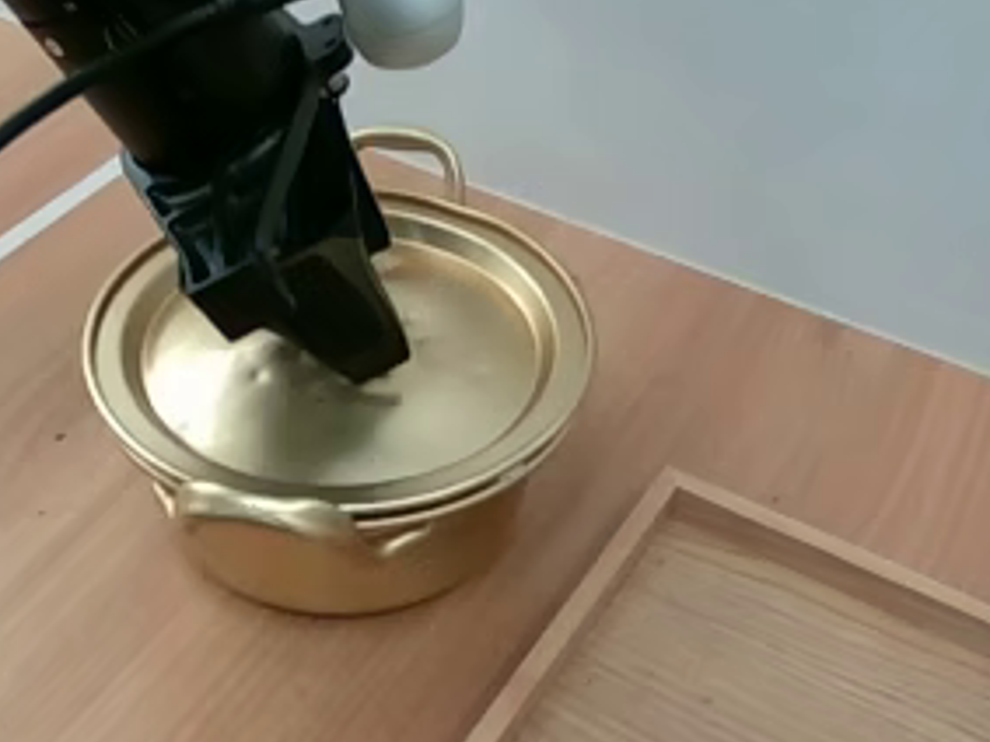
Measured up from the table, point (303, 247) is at 14.1 centimeters.
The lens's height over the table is 36.5 centimeters.
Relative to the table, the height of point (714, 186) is 4.3 centimeters.
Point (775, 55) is 11.0 centimeters above the table.
